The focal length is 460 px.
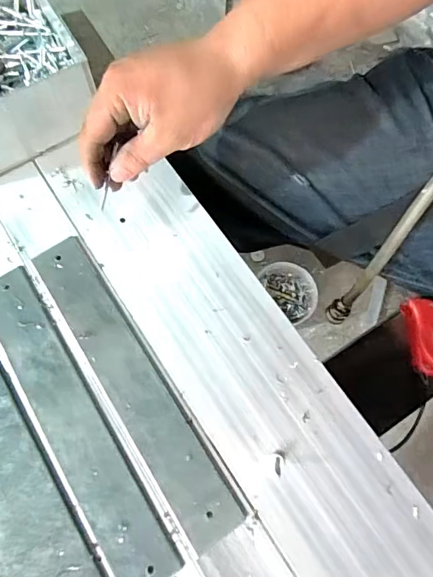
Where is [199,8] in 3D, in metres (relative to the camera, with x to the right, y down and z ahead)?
(-0.049, -0.809, 1.226)

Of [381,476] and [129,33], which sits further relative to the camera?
[129,33]

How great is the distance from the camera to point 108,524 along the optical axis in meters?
0.327

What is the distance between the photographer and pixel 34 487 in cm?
33.0

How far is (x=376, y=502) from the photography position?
0.341m

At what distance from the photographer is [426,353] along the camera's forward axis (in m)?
0.438

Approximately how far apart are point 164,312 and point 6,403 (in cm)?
13.4

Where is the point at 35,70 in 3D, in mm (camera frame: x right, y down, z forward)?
(-161, -194, 375)

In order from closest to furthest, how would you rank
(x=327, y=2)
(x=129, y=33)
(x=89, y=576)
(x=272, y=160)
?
1. (x=327, y=2)
2. (x=89, y=576)
3. (x=272, y=160)
4. (x=129, y=33)

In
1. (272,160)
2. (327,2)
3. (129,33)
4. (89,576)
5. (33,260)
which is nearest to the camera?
(327,2)

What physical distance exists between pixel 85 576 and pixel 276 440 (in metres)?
0.154

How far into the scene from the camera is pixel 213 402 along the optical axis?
35.3cm

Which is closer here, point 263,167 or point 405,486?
point 405,486

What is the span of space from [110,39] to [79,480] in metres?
1.073

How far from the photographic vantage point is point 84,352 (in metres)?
0.353

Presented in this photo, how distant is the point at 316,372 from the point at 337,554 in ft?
0.380

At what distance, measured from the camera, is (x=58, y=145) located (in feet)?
1.304

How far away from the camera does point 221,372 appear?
358 mm

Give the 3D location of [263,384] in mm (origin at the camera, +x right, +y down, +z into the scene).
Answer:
(34, 70, 356)

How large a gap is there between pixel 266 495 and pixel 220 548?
45 millimetres

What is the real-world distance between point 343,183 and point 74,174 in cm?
24.2

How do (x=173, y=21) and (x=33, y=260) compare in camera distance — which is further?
(x=173, y=21)

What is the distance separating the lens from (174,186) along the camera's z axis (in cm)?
39.0
